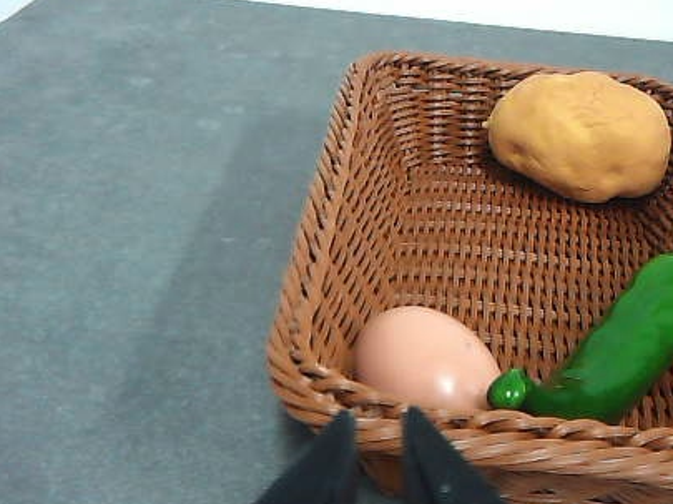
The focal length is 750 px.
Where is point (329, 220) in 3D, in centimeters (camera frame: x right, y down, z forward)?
(-0.2, -1.2, 28.1)

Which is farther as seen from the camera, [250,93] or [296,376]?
[250,93]

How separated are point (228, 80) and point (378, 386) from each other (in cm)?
35.3

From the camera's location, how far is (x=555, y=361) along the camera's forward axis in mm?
299

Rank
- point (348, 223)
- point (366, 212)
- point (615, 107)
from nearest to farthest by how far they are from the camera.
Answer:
1. point (348, 223)
2. point (366, 212)
3. point (615, 107)

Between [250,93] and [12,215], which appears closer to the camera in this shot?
[12,215]

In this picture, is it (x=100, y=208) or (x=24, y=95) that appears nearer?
(x=100, y=208)

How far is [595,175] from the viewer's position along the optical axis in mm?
377

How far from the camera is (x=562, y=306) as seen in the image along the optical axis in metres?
0.33

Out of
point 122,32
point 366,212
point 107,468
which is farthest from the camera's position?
point 122,32

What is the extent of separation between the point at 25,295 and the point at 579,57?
1.645 ft

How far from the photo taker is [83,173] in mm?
418

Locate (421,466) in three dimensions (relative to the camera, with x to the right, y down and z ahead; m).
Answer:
(0.011, 0.028, 0.100)

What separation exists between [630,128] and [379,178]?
0.13 metres

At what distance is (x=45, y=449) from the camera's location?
26.3 centimetres

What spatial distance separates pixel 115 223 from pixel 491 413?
24.0cm

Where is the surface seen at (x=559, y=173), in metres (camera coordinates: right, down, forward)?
(0.114, -0.040, 0.380)

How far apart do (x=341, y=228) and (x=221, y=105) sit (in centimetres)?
24.5

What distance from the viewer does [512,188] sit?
16.25 inches

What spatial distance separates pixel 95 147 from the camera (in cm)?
44.5

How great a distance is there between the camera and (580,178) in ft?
1.24

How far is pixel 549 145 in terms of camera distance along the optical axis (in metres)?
0.37
